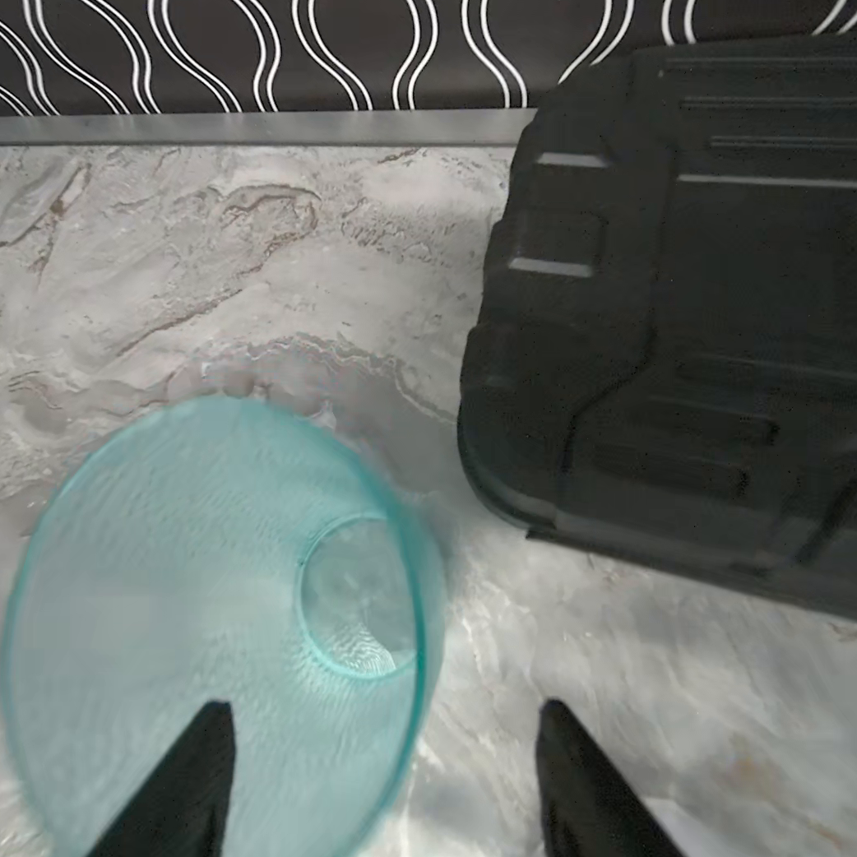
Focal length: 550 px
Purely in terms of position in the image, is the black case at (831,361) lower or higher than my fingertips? higher
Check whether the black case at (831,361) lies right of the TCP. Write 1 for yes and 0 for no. 1
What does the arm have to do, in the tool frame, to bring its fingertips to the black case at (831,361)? right by 10.3 cm, up by 4.2 cm, forward by 6.0 cm
